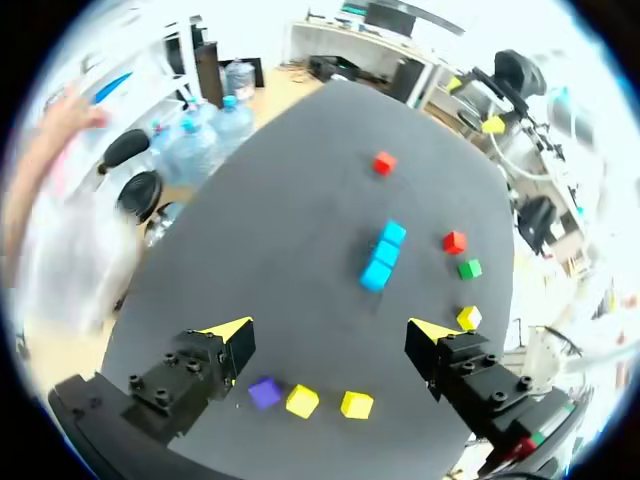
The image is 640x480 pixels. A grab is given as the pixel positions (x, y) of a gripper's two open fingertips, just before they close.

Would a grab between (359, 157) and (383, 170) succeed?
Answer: No

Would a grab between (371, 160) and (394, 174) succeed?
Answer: Yes

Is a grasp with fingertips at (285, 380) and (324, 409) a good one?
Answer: Yes

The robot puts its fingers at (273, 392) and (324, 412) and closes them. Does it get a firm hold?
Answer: No

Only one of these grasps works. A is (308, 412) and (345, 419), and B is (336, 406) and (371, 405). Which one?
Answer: B

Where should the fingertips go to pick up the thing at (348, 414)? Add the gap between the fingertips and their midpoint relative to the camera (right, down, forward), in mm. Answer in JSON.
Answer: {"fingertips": [[331, 394], [378, 406]], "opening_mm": 72, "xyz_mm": [35, 210, 224]}

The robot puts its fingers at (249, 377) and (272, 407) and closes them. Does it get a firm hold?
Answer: Yes

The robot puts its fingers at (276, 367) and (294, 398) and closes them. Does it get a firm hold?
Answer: No

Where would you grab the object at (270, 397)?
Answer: [[250, 397], [283, 381]]

